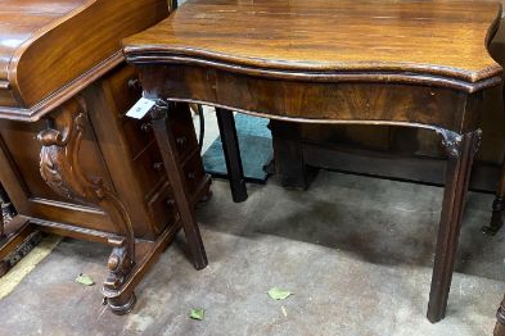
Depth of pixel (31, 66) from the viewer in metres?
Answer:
Approx. 1.62 m
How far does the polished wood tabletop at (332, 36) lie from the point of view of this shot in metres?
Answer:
Approx. 1.74 m
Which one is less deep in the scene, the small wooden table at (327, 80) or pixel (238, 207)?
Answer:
The small wooden table at (327, 80)
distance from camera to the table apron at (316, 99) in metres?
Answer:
Approx. 1.69 m
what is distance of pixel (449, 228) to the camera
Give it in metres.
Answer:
Approx. 1.80 m
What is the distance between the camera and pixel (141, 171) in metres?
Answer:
Approx. 2.15 m
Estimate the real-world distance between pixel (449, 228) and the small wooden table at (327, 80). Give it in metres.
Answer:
Approx. 0.51 m
